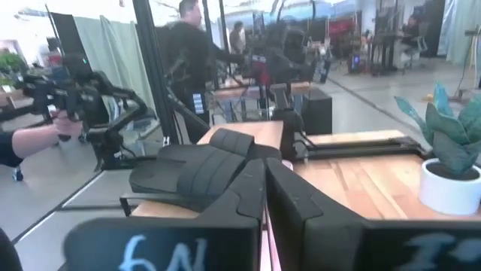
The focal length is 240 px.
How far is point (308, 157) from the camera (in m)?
0.759
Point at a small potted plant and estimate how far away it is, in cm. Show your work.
Pixel: (449, 189)
Edge pixels: (437, 83), (437, 211)
Size in pixels = 211 − 83 = 128 px
True size ≈ 25.4 cm
Depth = focal length × true size ÷ size in pixels = 240 × 25.4 ÷ 128 = 47.6 cm
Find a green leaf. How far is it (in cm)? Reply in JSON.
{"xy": [441, 123], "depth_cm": 43.9}
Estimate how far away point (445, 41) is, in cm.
409.3
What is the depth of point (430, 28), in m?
4.168
